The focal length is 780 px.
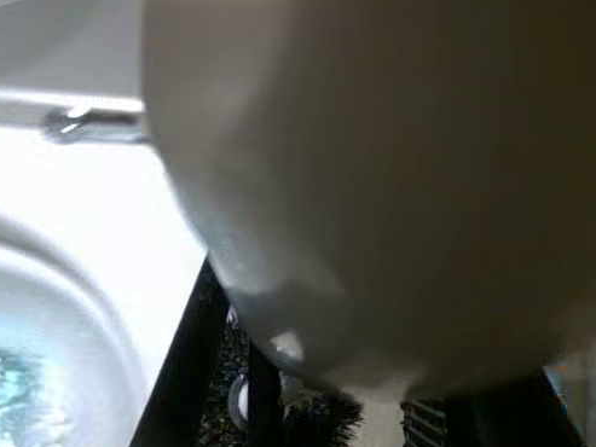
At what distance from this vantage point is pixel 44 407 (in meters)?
0.59

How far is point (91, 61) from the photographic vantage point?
407 mm

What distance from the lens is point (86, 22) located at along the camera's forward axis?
1.236 feet

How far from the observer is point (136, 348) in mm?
447

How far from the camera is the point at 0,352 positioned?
1.971ft

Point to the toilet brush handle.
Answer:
[511,104]
